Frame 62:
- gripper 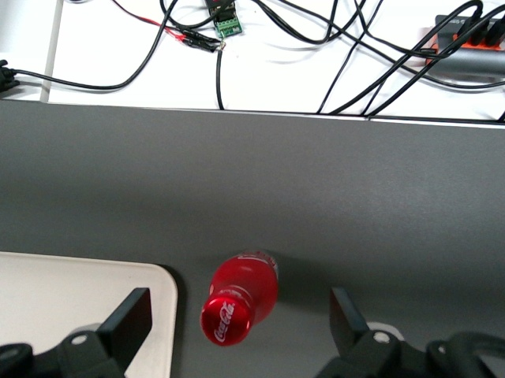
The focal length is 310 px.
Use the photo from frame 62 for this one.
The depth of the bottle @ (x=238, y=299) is 0.160 metres.
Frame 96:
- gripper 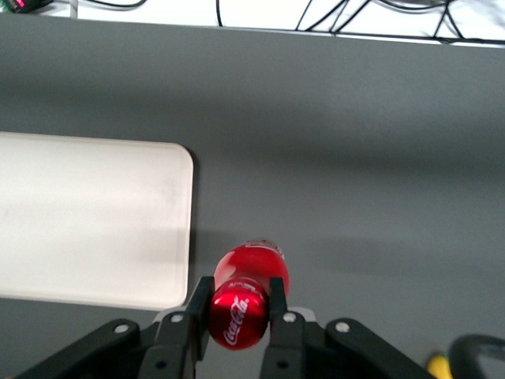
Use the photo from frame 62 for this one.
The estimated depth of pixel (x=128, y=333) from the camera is 0.116 metres.
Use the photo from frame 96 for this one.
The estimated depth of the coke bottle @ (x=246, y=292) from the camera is 0.132 metres.
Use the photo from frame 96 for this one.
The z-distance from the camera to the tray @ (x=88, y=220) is 0.491 metres.
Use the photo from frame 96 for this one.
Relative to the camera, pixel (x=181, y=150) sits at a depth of 0.475 metres.
